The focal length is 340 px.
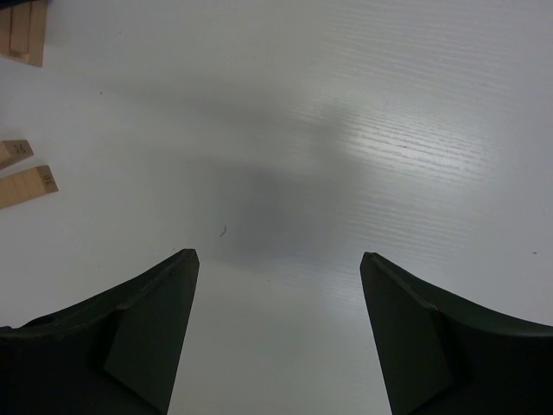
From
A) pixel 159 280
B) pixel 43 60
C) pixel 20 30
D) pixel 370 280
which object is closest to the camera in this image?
pixel 159 280

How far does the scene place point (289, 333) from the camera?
30.6cm

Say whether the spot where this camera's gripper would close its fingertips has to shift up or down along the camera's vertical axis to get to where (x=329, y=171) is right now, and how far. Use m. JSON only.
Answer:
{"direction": "up", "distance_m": 0.053}

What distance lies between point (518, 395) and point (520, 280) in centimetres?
26.1

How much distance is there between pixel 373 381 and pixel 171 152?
26.9 centimetres

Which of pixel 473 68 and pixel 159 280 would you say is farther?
pixel 473 68

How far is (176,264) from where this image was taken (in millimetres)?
123

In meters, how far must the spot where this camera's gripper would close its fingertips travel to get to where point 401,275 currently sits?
0.056

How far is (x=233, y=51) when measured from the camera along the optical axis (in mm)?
259

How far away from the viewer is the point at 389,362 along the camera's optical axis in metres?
0.110

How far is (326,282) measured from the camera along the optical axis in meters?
0.290

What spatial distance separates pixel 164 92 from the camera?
0.896 ft

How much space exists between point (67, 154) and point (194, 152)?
0.388ft

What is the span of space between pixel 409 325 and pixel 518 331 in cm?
3.3

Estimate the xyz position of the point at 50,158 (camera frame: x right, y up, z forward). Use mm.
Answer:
(-208, 47, 301)

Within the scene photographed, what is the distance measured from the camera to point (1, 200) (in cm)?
30.3

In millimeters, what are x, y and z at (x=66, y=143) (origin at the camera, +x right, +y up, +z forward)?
(-189, 60, 295)

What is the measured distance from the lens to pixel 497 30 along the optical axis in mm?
231

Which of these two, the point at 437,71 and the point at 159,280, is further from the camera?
the point at 437,71

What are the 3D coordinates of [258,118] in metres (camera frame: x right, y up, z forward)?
(-0.019, 0.074, 0.267)

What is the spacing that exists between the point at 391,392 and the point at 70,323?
95 mm

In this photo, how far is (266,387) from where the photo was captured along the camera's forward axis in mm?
322

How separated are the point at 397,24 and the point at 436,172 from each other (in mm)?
110

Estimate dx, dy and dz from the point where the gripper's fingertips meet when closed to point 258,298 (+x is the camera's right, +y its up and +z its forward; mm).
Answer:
(-19, -56, 153)

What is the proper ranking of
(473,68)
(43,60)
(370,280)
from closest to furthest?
(370,280)
(473,68)
(43,60)

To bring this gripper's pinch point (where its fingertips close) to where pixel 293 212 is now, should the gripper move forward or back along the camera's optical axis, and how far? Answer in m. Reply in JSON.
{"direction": "forward", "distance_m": 0.131}

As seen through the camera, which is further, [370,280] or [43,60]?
[43,60]
